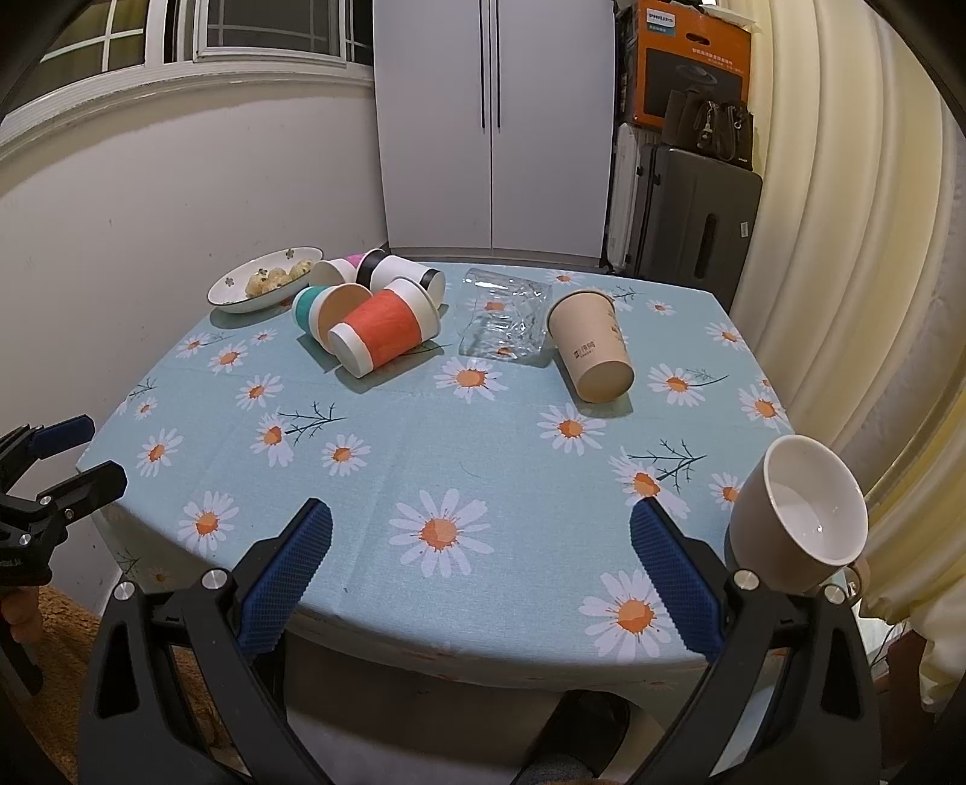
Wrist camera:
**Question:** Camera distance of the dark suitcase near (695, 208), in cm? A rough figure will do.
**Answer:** The camera is 87cm from the dark suitcase near (695, 208).

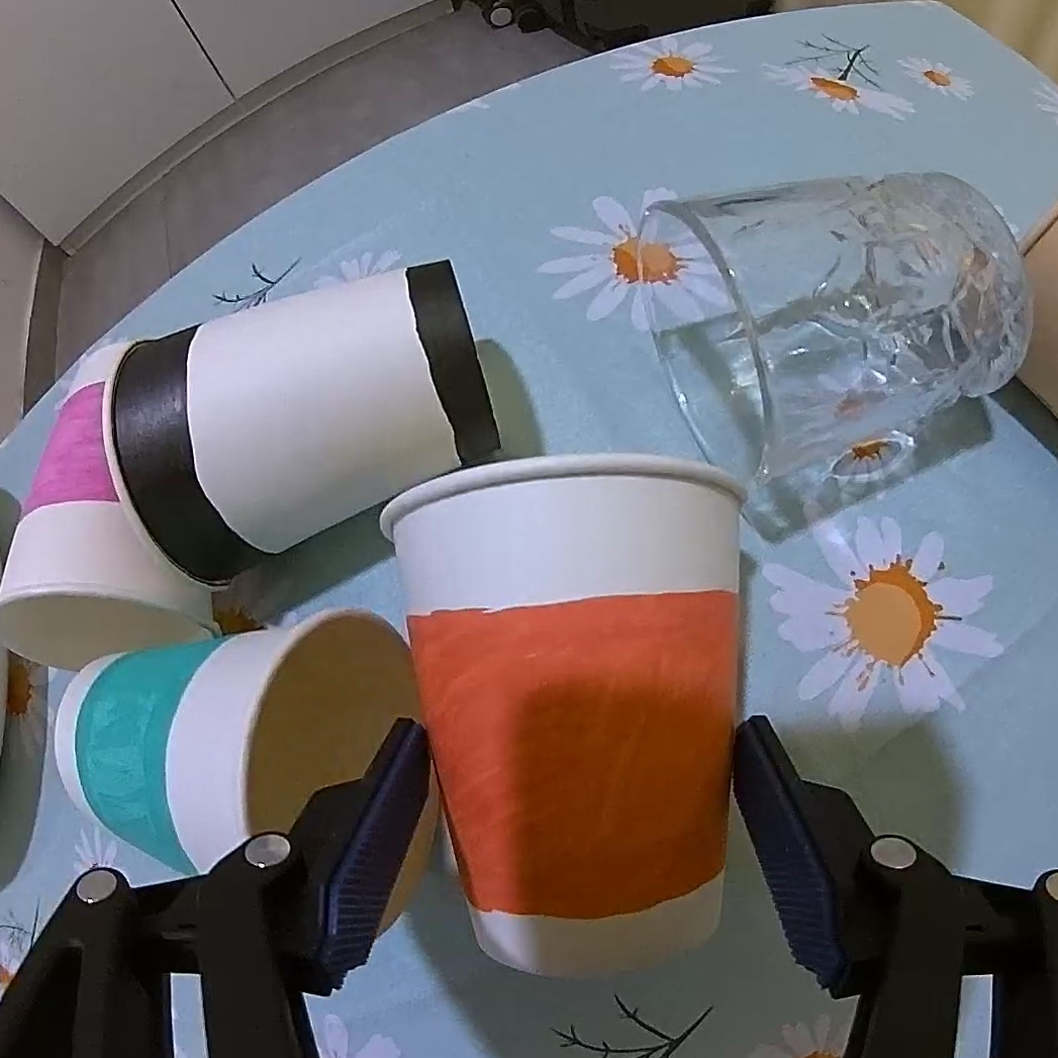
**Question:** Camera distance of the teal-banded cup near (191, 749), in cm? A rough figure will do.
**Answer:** The camera is 10cm from the teal-banded cup near (191, 749).

